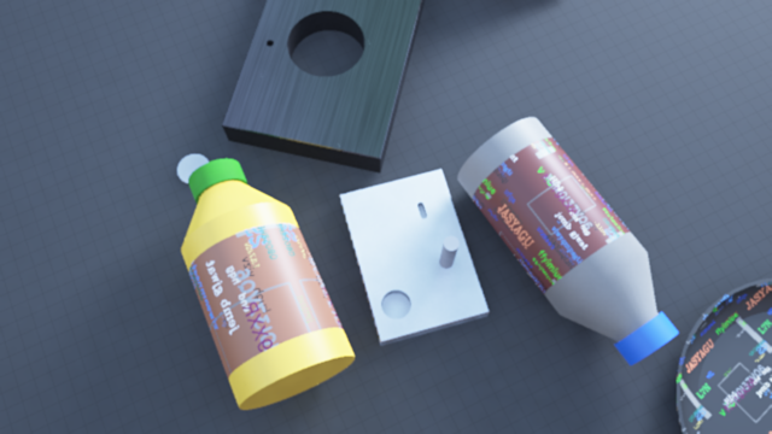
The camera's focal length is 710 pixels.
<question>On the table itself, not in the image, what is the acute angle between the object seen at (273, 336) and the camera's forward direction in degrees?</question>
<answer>25 deg.</answer>
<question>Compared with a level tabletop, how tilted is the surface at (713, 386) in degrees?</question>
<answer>0 deg.</answer>
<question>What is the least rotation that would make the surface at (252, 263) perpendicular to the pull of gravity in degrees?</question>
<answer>5 deg.</answer>
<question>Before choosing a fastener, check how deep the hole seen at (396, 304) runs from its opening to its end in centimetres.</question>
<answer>0.8 cm.</answer>
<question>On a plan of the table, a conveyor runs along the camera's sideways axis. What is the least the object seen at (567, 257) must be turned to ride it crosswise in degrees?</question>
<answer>34 deg.</answer>
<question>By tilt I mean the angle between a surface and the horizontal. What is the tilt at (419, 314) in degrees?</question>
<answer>0 deg.</answer>
